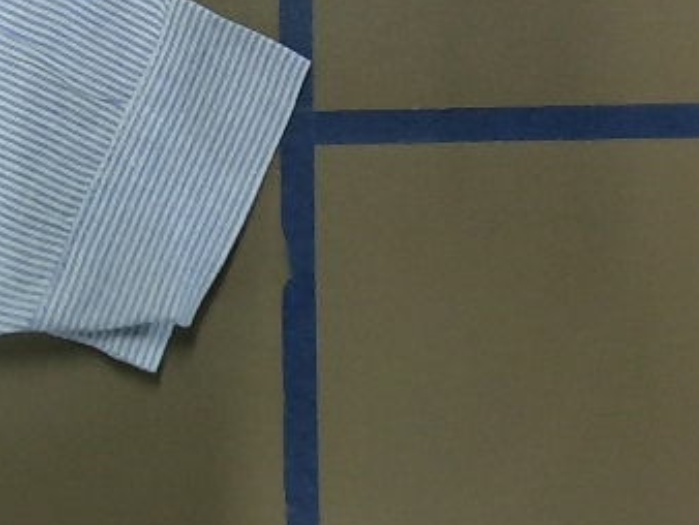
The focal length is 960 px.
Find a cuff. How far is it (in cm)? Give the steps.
Pixel: (183, 170)
Edges: (103, 348), (246, 29)
Apparent size = sqrt((246 - 103)**2 + (348 - 29)**2) = 350 px
True size ~ 10.1 cm
Depth = focal length * true size / apparent size = 960 * 10.1 / 350 = 27.7 cm
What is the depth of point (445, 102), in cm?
27.6
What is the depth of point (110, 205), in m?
0.273
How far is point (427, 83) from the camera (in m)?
0.277
